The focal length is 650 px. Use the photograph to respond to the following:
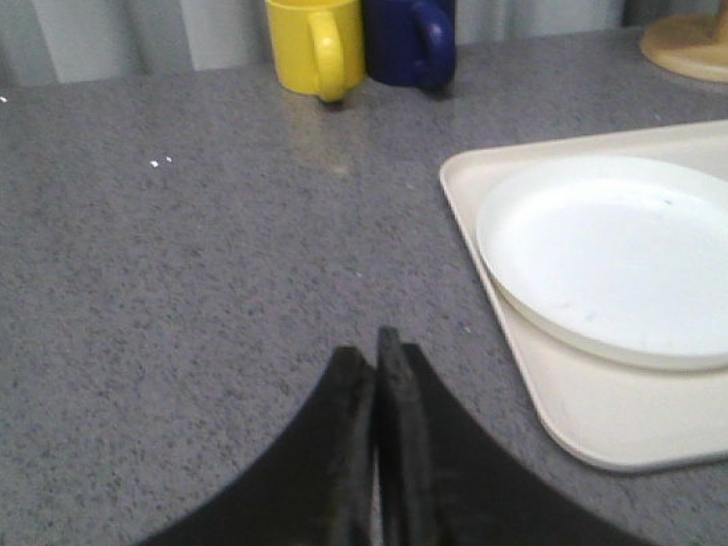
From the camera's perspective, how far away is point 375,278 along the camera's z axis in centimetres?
40.1

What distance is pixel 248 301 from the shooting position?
1.286ft

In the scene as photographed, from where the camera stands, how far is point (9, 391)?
35.0 cm

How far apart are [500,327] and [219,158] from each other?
0.925 ft

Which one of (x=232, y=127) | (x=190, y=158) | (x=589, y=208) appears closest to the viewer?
(x=589, y=208)

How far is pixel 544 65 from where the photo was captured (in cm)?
63.4

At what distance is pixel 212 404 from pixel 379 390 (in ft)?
0.79

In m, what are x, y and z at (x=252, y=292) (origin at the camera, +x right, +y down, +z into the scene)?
(-0.068, 0.012, 0.398)

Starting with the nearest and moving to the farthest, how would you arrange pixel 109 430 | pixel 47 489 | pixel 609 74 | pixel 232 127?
pixel 47 489 < pixel 109 430 < pixel 232 127 < pixel 609 74

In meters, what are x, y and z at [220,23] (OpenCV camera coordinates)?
(-0.144, -0.251, 0.647)

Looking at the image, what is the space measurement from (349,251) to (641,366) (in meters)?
0.19

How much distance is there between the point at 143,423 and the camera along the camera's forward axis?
1.078ft

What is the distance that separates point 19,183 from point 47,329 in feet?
0.61

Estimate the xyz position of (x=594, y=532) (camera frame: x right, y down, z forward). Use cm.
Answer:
(2.3, 2.5, 6.5)

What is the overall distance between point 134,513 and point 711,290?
12.65 inches

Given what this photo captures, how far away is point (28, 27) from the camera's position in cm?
64.0

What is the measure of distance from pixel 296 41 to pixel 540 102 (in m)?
0.23

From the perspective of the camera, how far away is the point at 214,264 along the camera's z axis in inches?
16.61

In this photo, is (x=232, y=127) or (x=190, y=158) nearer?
(x=190, y=158)

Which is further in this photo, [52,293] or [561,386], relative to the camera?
[52,293]

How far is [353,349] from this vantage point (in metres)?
0.12

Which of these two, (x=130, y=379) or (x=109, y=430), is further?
(x=130, y=379)

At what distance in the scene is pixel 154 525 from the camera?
0.942 feet
